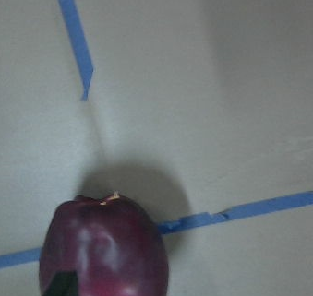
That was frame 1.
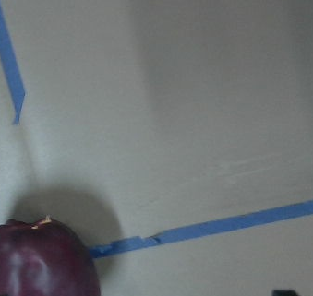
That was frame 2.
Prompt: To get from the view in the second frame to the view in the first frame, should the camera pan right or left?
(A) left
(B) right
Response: (A)

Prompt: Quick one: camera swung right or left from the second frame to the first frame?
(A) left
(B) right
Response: (A)

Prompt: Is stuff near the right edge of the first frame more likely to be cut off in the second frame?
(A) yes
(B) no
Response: (B)

